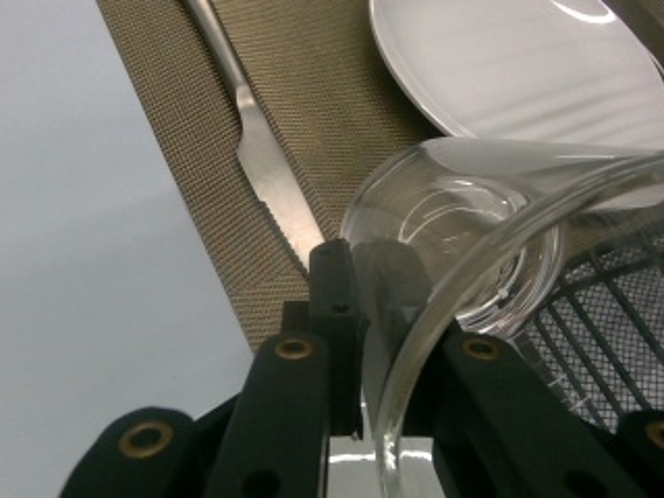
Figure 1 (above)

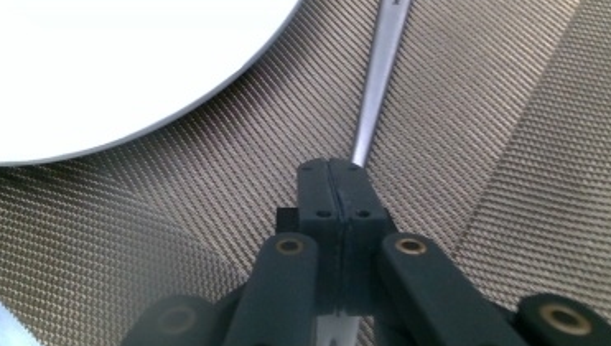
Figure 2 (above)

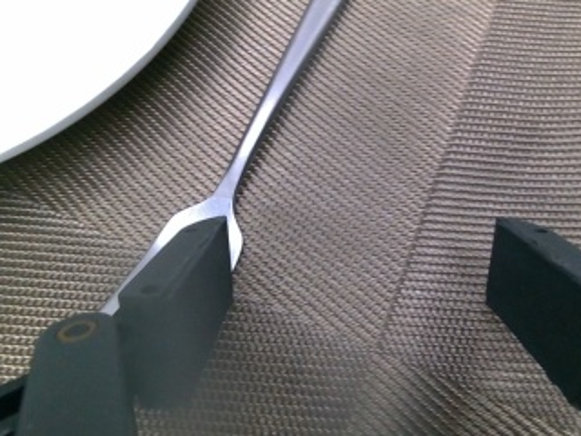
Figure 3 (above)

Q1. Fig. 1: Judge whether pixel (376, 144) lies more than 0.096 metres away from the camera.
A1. Yes

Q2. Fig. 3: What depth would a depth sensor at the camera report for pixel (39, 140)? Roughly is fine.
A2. 0.11 metres

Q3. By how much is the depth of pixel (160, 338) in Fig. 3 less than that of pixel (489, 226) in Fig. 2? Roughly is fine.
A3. 0.05 metres

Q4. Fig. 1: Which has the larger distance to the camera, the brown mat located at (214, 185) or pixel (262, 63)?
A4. Pixel (262, 63)

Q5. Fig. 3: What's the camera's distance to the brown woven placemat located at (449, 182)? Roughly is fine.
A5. 0.12 metres

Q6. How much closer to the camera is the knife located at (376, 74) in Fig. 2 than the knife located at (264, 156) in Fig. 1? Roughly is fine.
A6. 0.07 metres

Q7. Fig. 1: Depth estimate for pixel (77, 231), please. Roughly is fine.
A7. 0.17 metres

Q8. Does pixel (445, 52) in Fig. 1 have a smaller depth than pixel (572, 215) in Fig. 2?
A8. No

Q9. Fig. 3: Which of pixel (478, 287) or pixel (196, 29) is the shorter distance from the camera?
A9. Pixel (478, 287)

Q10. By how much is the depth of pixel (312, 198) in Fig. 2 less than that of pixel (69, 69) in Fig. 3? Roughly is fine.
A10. 0.04 metres

